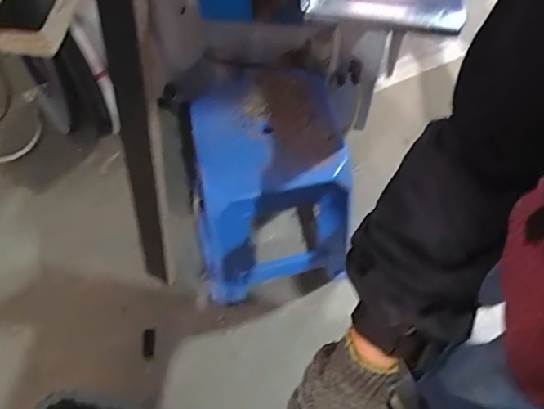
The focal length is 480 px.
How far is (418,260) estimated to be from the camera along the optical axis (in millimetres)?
377

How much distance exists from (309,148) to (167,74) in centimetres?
47.0

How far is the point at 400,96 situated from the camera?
1.321m

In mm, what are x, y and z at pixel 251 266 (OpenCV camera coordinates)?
(-44, 136, 1062)

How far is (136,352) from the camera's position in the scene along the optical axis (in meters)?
1.069

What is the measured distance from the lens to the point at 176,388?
0.993m

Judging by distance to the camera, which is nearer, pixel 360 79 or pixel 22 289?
pixel 360 79

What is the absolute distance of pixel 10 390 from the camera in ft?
3.288

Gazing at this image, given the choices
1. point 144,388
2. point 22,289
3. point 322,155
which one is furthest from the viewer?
point 22,289

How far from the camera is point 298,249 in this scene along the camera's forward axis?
1.230 m

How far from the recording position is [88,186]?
1.264 m

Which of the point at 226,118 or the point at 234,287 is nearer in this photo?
the point at 226,118

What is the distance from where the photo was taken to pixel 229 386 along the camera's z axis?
3.298 feet

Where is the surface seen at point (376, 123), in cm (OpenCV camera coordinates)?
(28.4, -22.0, 130.2)

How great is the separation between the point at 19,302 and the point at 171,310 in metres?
0.364

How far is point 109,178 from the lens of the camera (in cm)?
127.2

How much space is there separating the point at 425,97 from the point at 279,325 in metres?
0.747

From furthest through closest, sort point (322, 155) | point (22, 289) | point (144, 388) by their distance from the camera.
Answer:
point (22, 289), point (144, 388), point (322, 155)

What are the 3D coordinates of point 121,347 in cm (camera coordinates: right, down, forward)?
(-33.2, 31.4, 106.1)

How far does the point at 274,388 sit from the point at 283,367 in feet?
0.160

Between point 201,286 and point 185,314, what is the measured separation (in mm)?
75

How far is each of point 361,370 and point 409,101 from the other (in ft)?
3.437

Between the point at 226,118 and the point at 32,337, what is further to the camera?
the point at 32,337
